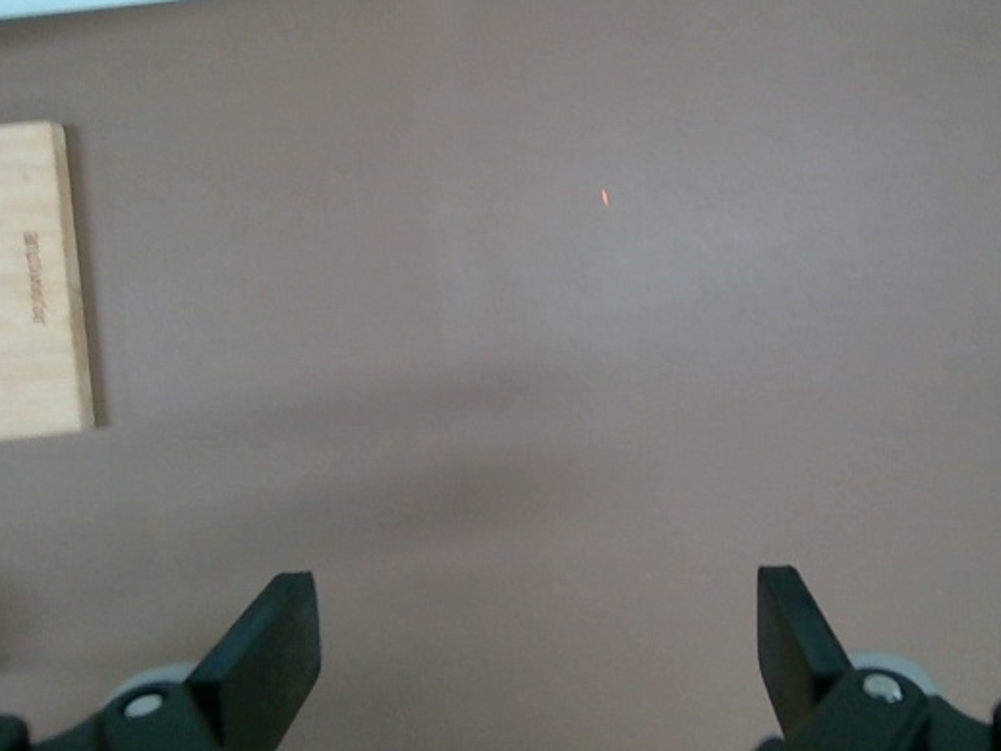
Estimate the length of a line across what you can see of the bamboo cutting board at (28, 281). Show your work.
Actual size ≈ 23.6 cm
Edges: (28, 124), (28, 435)
Size in the image = 435 - 124 = 311 px
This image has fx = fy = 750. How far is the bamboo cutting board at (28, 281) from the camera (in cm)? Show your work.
Depth = focal length · actual size / size in the image = 750 · 23.6 / 311 = 56.9 cm
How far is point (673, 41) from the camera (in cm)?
58.8
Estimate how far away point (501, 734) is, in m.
0.587
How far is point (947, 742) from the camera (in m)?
0.099
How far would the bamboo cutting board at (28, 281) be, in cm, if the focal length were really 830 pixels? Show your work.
Depth = focal length · actual size / size in the image = 830 · 23.6 / 311 = 63.0 cm
